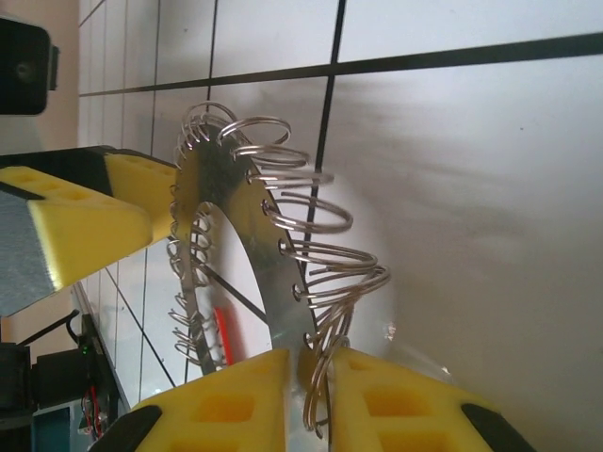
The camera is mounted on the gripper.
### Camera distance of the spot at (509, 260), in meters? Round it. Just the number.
0.08

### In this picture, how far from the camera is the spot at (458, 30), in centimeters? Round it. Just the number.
9

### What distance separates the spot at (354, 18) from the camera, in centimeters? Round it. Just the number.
11

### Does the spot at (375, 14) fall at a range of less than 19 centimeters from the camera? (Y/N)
Y

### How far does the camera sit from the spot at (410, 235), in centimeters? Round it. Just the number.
10

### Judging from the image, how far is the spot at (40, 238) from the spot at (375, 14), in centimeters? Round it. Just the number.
13

